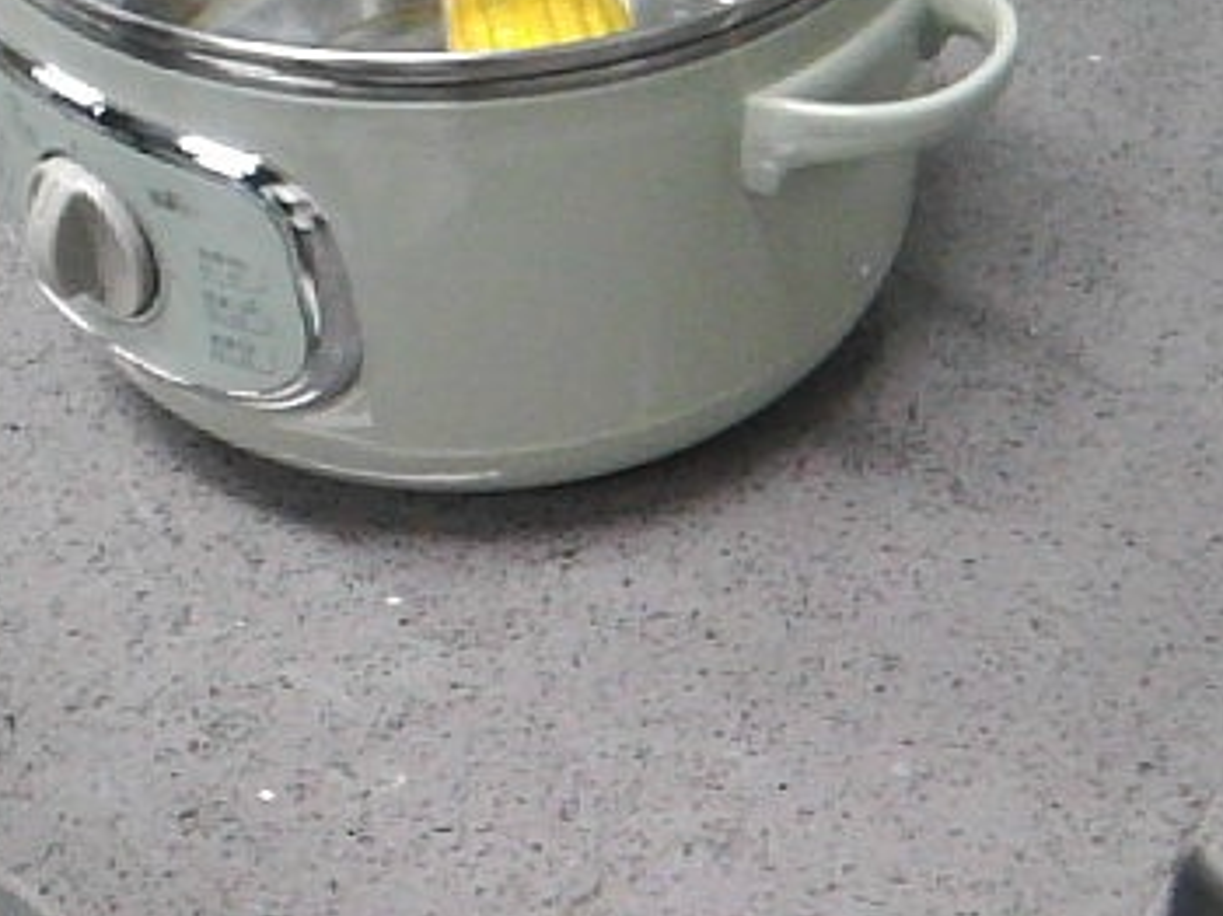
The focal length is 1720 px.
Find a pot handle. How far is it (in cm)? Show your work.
Position in the image: (794, 127)
Endpoints: (751, 188), (1007, 0)
Apparent size = sqrt((1007 - 751)**2 + (188 - 0)**2) = 318 px
Physical size ~ 7.1 cm
Distance from the camera = focal length * physical size / apparent size = 1720 * 7.1 / 318 = 38.4 cm
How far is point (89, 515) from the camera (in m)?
0.455
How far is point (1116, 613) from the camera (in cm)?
43.1
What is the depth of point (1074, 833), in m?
0.389
